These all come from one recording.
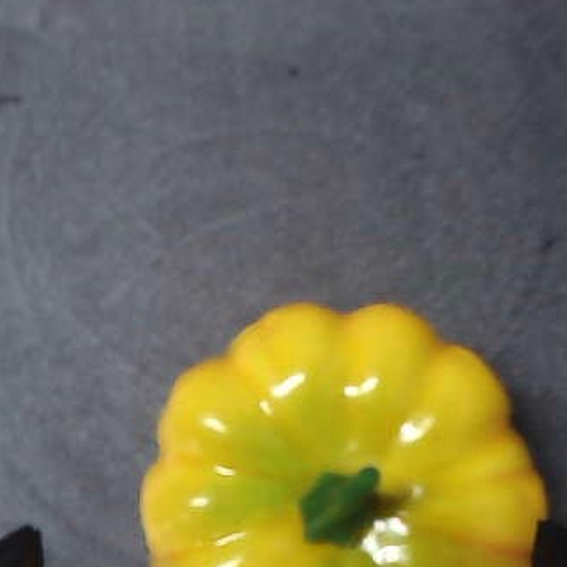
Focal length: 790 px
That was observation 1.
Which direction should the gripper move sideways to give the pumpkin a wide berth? left
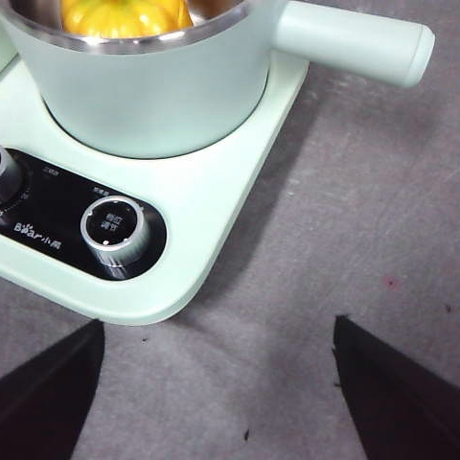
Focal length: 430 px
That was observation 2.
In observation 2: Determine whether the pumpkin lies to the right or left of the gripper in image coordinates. left
